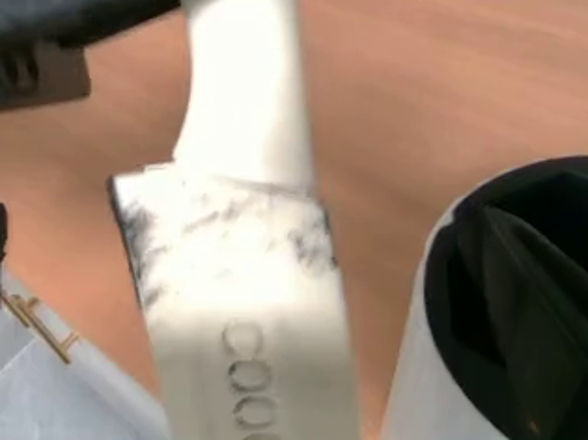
I want the one farther from the camera, the spot at pixel [575, 120] or the spot at pixel [448, 304].
the spot at pixel [575, 120]

I want the one farther from the camera, the spot at pixel [456, 150] or the spot at pixel [374, 273].
the spot at pixel [456, 150]

I want the one farther from the camera, the spot at pixel [551, 92] or the spot at pixel [473, 8].
the spot at pixel [473, 8]

I want to know how far the spot at pixel [583, 68] is from the camera.
~649 millimeters

Q: distance between the spot at pixel [473, 8] and the spot at pixel [575, 120]?
~203 millimeters

